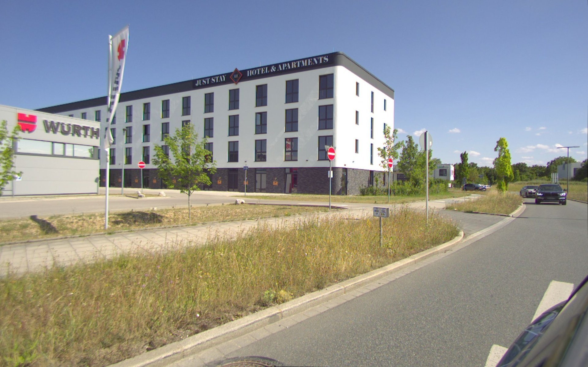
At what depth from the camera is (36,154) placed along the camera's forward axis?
24.3 metres

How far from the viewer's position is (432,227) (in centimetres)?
820

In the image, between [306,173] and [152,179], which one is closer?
[306,173]

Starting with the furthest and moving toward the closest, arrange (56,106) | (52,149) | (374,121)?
(56,106), (374,121), (52,149)

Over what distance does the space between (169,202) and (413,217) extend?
56.8 ft

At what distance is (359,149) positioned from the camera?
3501 cm

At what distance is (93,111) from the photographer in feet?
169

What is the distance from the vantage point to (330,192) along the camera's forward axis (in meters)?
31.8

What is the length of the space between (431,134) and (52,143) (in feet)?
95.2

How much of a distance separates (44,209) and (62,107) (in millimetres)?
51096

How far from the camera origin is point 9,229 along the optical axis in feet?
38.8

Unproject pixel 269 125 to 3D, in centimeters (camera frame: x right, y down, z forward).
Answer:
(-236, -610, 3535)

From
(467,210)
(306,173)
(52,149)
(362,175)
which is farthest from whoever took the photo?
(362,175)

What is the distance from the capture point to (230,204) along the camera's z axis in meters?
19.5

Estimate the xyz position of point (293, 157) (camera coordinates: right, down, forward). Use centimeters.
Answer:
(42, -246, 3434)

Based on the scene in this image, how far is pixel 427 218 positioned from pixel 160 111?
4287 centimetres

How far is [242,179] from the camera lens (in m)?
37.1

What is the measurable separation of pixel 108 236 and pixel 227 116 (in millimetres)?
32591

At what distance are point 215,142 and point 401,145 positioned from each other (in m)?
22.6

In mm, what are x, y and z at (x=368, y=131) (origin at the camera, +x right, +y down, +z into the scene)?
(9599, -5693, 37126)

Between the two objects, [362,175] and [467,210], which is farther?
[362,175]

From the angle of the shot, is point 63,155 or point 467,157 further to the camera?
point 467,157

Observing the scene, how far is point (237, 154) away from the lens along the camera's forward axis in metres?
38.2
